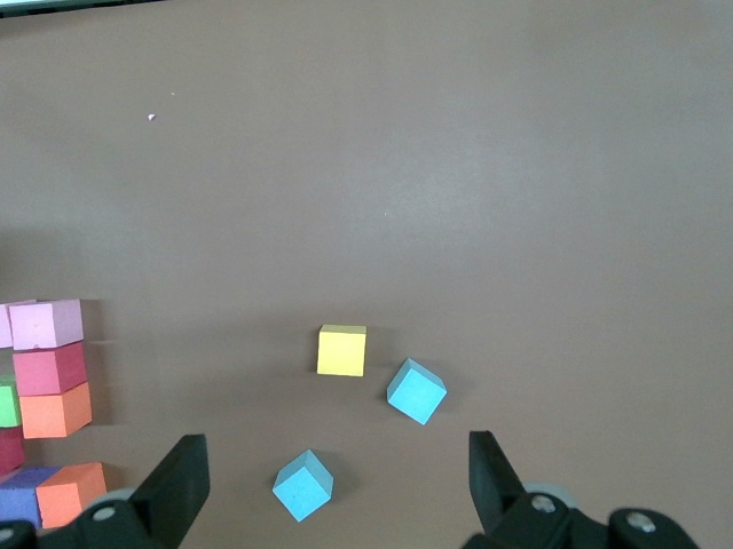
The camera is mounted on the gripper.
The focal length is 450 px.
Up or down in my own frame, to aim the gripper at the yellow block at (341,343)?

down

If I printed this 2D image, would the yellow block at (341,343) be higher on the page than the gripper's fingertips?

yes

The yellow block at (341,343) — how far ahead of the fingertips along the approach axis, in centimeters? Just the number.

43.2

